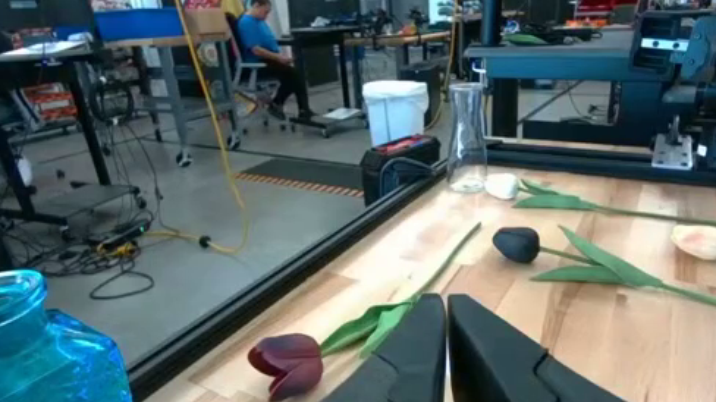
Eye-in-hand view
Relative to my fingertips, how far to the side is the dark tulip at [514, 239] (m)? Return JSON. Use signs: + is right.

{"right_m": 0.097}

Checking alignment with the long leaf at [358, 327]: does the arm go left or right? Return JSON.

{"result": "left"}

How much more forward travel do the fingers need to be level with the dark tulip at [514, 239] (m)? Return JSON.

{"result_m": 0.338}

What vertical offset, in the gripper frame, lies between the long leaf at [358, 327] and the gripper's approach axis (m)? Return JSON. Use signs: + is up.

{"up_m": -0.145}

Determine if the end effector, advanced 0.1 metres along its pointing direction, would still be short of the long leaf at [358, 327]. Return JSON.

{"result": true}

